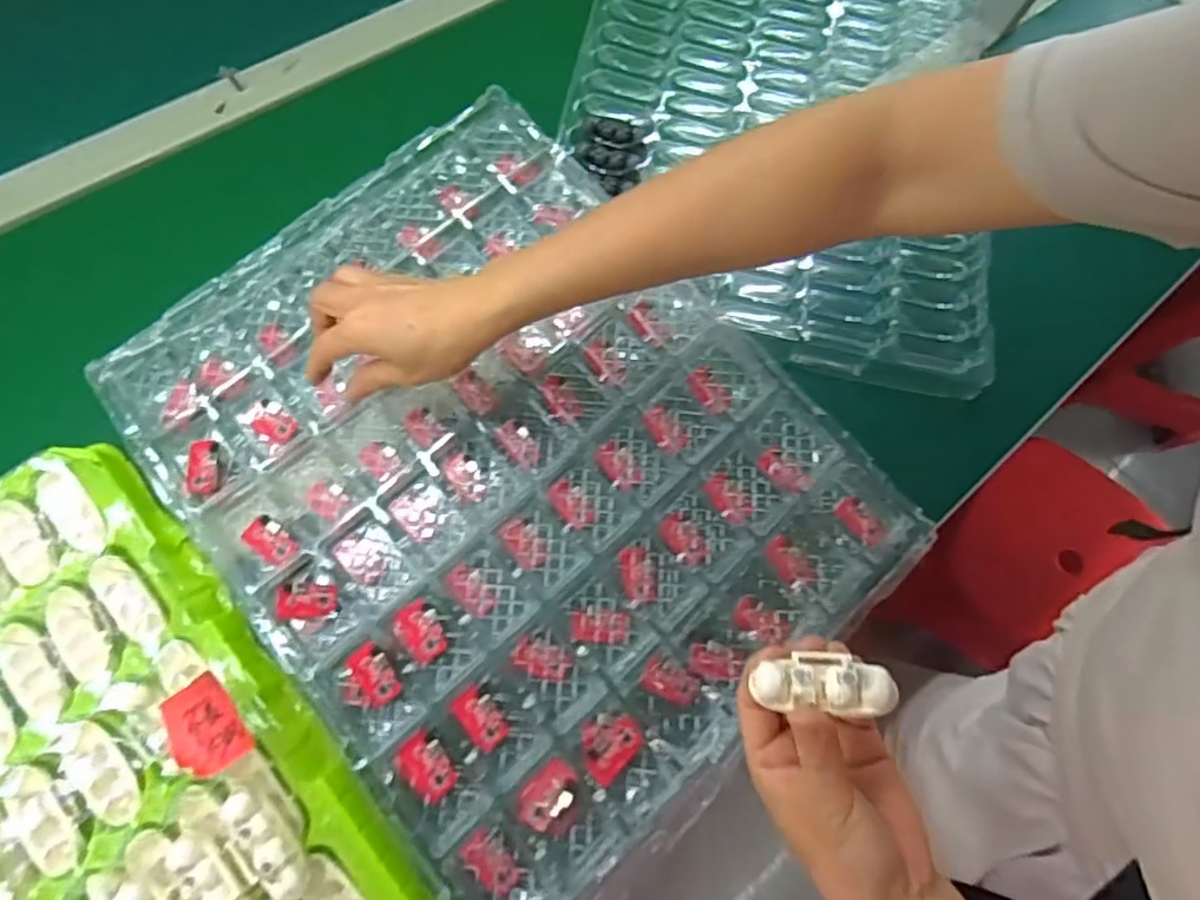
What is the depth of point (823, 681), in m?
0.31
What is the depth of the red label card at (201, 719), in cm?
37.1
